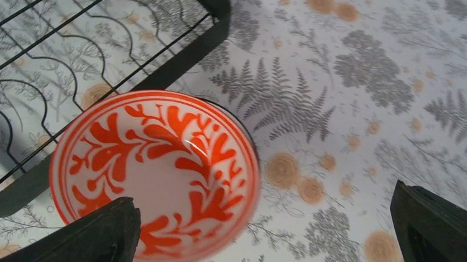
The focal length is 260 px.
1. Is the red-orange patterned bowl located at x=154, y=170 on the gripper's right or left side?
left
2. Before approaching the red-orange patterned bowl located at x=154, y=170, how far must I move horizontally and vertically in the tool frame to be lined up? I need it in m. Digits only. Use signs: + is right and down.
(-0.081, 0.047)
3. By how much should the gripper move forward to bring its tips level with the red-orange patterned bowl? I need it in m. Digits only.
0.085
